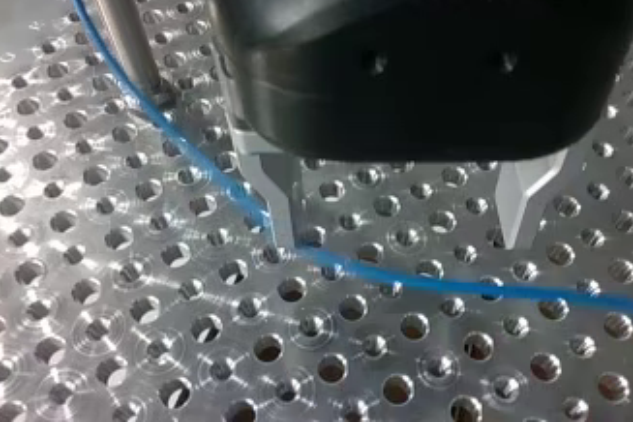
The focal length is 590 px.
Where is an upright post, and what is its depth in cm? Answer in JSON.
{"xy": [120, 24], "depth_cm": 19.4}
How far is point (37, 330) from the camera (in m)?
0.178
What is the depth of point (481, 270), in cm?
19.3
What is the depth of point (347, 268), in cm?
19.2
